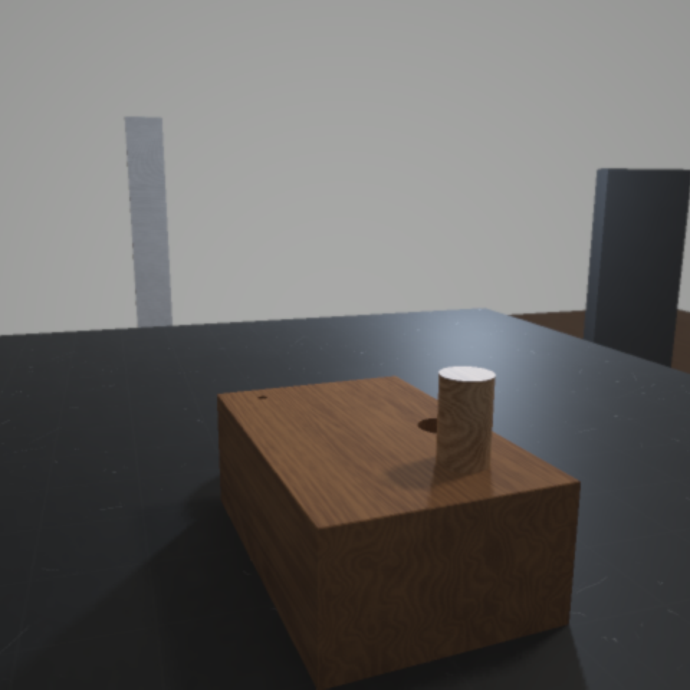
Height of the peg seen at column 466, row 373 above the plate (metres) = 0.044 metres
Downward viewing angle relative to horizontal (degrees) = 13°
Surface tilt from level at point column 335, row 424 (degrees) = 0°
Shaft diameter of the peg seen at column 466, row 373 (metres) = 0.026 metres
